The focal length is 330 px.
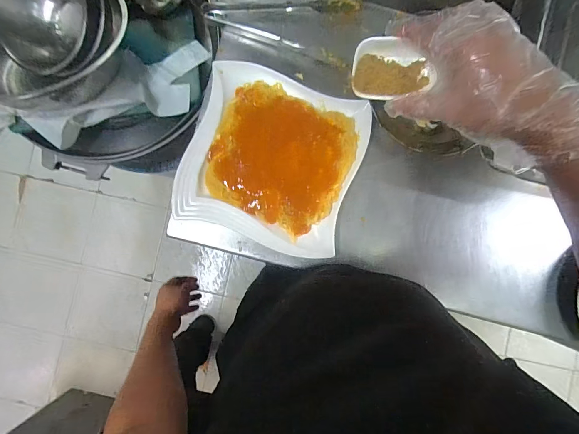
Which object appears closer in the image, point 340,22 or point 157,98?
point 340,22

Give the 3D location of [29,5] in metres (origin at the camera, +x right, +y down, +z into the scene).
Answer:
(-0.462, -0.377, 0.582)

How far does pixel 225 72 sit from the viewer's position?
1.686 ft

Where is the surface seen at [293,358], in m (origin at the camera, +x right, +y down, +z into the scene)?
(0.005, 0.195, 0.451)

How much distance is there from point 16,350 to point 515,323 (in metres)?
1.66

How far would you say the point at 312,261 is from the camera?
52.9cm

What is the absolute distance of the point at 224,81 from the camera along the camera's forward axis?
51.1 cm

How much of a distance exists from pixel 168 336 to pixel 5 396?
1.23 metres

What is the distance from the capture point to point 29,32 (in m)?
0.59

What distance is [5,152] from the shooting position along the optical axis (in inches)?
48.59

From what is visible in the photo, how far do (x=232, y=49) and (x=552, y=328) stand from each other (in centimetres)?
68.6

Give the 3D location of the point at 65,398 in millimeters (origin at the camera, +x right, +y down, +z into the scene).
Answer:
(-771, 624, 1123)

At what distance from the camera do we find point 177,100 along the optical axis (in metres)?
0.61

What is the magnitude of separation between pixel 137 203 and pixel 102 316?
485mm

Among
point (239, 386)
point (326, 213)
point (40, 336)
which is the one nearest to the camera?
point (239, 386)

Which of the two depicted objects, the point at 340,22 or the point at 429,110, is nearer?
the point at 429,110

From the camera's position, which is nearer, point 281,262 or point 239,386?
point 239,386

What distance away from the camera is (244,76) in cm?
51.4

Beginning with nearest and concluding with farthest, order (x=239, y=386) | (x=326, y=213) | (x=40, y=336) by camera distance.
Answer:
(x=239, y=386)
(x=326, y=213)
(x=40, y=336)

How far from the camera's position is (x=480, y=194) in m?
0.53

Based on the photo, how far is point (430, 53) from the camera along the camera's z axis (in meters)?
0.30

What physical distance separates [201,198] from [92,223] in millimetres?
1060

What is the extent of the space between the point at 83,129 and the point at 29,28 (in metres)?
0.20
